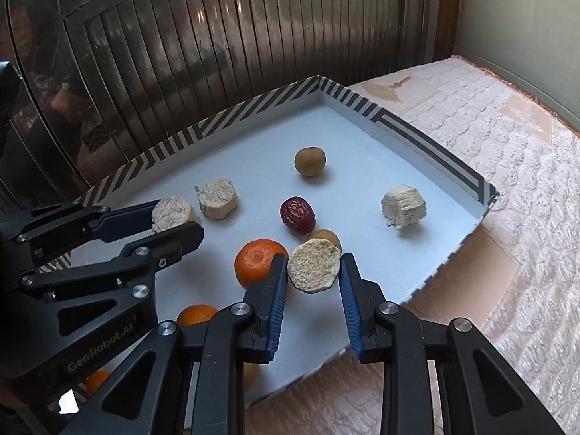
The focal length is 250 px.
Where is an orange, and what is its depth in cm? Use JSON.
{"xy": [252, 266], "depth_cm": 13.0}
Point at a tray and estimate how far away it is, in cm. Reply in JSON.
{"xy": [250, 144], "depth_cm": 23.8}
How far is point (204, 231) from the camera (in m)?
0.18
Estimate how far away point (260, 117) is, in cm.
24.9
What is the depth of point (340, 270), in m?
0.11
